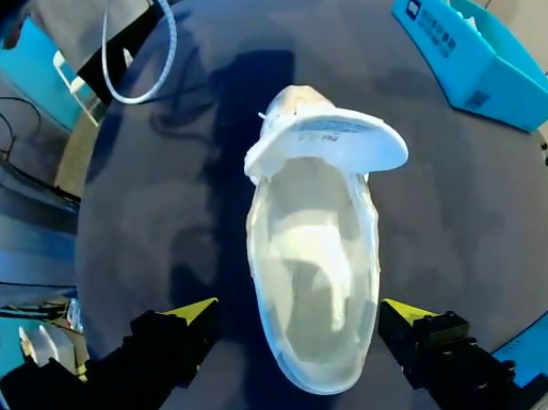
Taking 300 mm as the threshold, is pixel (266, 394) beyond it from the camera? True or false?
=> False.
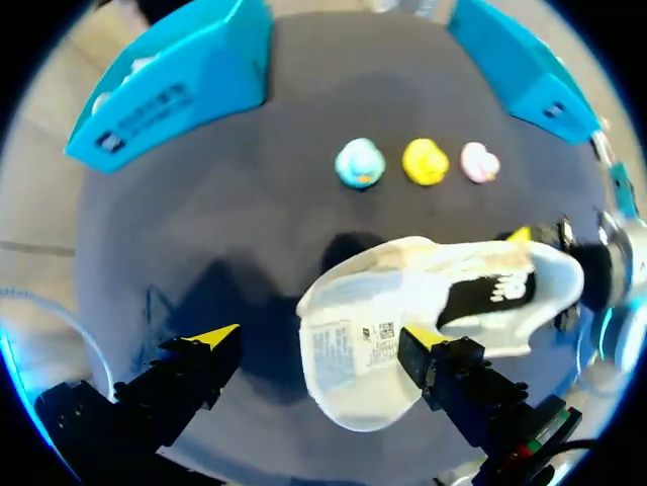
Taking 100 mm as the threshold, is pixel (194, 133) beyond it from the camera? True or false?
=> True.
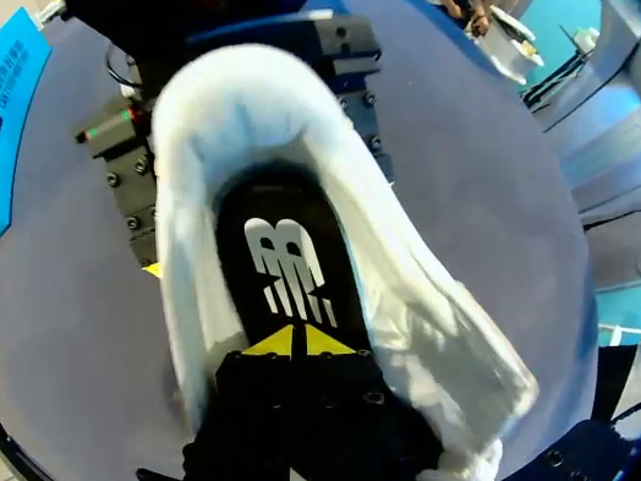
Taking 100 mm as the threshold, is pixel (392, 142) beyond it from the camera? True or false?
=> True.
